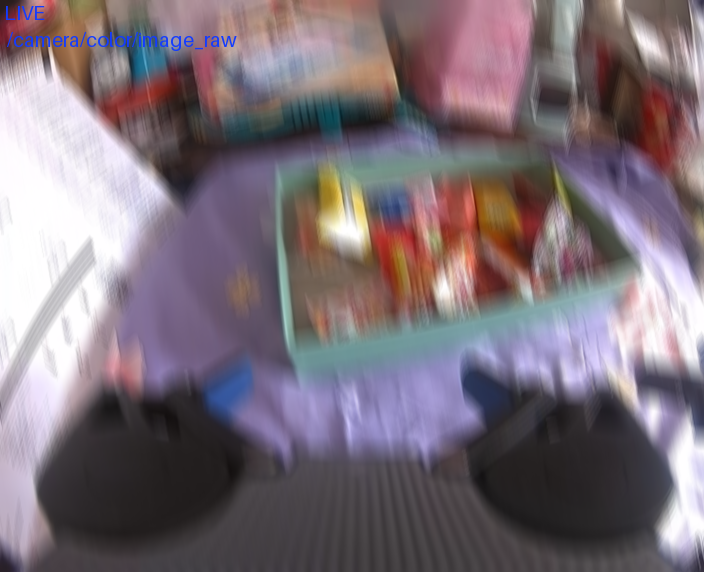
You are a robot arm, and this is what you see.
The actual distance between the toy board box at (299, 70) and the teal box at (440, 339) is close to 48 cm.
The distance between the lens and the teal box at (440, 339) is 25 cm.
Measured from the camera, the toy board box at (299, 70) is 46 cm away.
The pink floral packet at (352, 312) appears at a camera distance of 28 cm.
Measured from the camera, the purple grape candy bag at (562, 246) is 30 cm away.
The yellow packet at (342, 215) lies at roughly 33 cm from the camera.
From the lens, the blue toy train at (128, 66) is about 38 cm away.
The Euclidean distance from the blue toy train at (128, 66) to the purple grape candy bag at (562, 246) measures 73 cm.
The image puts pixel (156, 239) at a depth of 47 cm.
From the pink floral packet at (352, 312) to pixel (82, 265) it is 38 cm.
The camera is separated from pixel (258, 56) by 45 cm.
